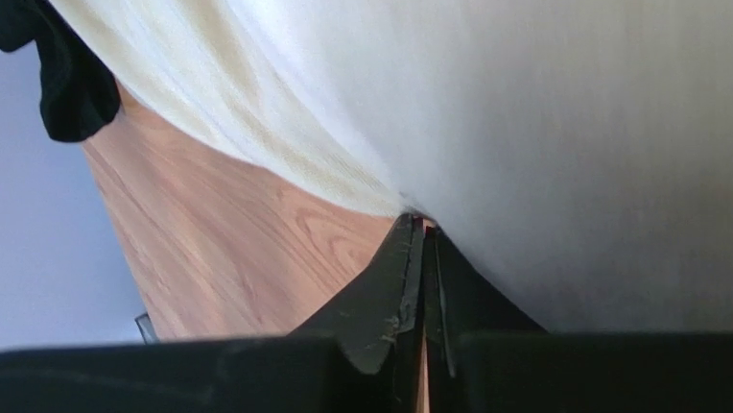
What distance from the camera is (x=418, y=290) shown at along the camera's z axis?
10.1 cm

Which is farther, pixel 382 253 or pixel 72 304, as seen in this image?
pixel 72 304

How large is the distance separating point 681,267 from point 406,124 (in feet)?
0.205

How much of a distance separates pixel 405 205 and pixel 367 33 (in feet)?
0.140

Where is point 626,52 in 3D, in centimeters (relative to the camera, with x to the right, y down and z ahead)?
(3.8, -2.2, 8.5)

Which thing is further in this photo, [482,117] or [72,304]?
[72,304]

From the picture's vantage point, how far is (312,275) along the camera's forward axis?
23.9 centimetres

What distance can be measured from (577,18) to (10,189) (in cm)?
64.4

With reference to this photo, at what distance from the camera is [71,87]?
363 mm

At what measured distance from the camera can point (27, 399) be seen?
3.6 centimetres

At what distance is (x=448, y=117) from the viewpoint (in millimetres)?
121

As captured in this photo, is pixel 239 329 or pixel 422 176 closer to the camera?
pixel 422 176

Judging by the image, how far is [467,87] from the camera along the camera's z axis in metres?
0.113

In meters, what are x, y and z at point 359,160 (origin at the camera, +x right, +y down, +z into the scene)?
(-0.001, -0.012, 0.156)

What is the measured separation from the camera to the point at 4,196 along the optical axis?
0.620 metres

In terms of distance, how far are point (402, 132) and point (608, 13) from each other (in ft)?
0.190

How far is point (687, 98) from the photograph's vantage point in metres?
0.081

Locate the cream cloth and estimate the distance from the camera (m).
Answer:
(632,32), 0.083 m
